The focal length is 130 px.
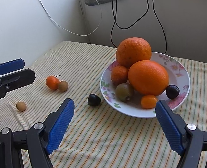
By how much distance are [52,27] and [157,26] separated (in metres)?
0.450

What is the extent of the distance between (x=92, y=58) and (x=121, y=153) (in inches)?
10.95

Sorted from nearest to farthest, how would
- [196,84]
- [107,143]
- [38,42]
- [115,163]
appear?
[115,163], [107,143], [196,84], [38,42]

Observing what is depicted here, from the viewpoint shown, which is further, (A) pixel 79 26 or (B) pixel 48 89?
(A) pixel 79 26

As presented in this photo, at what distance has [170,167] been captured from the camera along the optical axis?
0.134 m

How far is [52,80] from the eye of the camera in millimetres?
301

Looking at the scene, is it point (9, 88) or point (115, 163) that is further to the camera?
point (115, 163)

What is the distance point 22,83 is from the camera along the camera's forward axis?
0.126 m

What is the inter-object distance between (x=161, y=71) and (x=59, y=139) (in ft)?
0.587

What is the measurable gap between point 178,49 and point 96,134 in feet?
1.514

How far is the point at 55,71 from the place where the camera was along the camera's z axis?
0.377m

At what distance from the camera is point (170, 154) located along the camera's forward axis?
0.148m

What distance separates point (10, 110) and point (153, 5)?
591 mm

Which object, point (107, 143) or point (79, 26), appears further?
point (79, 26)

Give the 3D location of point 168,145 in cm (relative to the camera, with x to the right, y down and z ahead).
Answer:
(9.6, 9.9, 16.0)

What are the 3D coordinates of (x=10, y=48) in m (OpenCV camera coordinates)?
(-0.349, -0.117, 0.362)

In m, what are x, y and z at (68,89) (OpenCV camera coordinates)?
(-0.085, 0.014, 0.306)

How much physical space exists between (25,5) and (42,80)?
30.7 cm

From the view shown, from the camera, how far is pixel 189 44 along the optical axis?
40.0 centimetres

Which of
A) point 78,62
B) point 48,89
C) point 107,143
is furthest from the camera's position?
point 78,62

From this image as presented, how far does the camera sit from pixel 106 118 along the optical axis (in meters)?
0.227

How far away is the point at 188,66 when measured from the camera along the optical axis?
26.5cm

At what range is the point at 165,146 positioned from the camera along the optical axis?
0.525 feet
